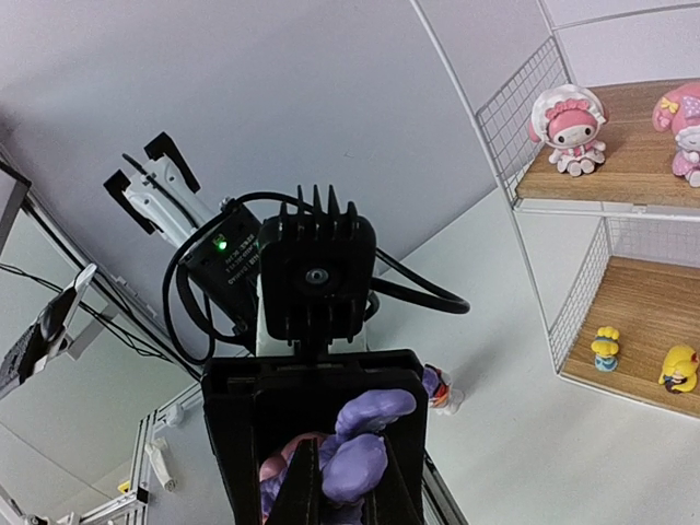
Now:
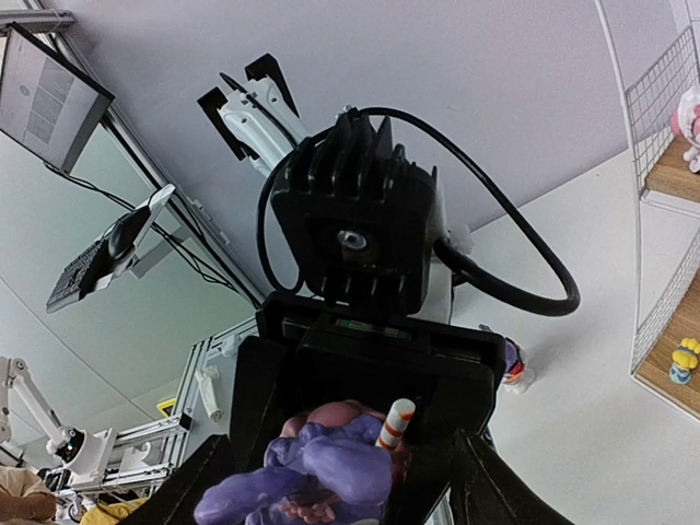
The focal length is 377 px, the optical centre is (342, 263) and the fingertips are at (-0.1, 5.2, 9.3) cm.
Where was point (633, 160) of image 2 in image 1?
[497, 175]
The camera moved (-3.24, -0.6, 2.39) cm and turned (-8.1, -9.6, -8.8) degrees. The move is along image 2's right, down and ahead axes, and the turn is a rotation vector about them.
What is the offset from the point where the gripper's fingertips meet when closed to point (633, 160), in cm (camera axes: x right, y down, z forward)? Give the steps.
In image 1: (497, 175)
Lens distortion: too large to triangulate
Depth ≈ 18.5 cm
Right of the camera ≈ 18.7 cm
Down from the camera ≈ -6.6 cm
From the fingertips = (right, down, depth) − fingertips = (18.7, -6.6, 18.5) − (-0.1, 5.2, 9.3) = (18.8, -11.8, 9.2) cm
Between the fingers? no
